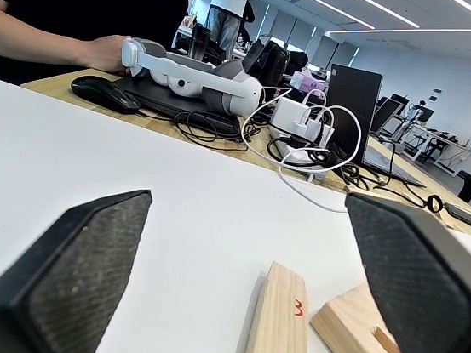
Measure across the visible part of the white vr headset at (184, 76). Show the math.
Physical size ≈ 27.7 cm
Edge pixels: (122, 62), (260, 93)
Apparent size = √((260 - 122)² + (93 - 62)²) = 141 px
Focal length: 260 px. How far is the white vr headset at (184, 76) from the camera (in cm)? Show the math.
Depth = focal length · physical size / apparent size = 260 · 27.7 / 141 = 51.1 cm
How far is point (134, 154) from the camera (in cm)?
33.8
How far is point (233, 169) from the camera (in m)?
0.413
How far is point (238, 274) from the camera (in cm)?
22.9
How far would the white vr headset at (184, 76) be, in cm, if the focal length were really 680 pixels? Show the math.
Depth = focal length · physical size / apparent size = 680 · 27.7 / 141 = 133.6 cm
